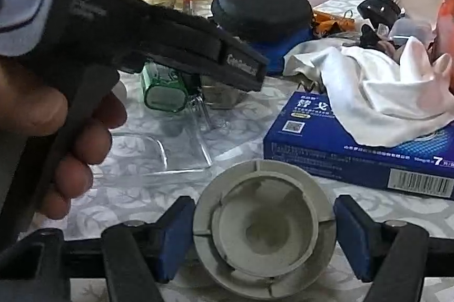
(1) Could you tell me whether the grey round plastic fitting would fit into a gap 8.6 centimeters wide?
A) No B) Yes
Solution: B
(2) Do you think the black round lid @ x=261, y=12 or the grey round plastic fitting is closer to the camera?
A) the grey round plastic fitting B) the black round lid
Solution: A
